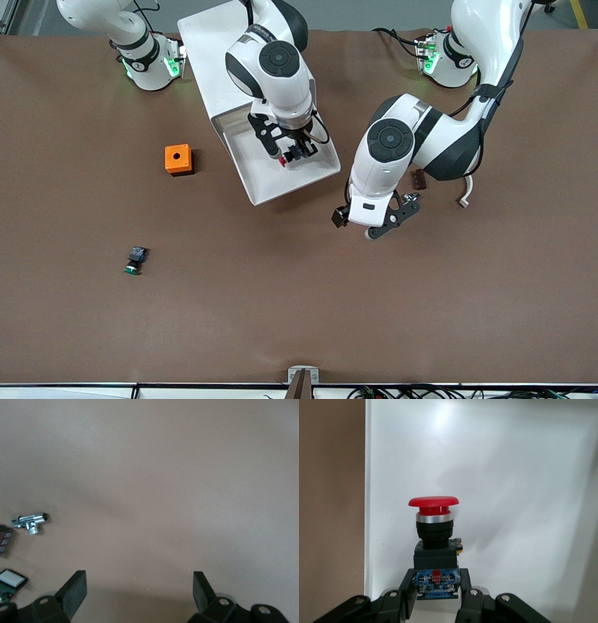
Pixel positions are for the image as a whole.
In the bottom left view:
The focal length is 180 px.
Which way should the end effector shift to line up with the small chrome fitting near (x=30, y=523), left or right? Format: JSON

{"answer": "left"}

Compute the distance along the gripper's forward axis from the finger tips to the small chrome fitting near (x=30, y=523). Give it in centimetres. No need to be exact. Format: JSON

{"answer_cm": 17}

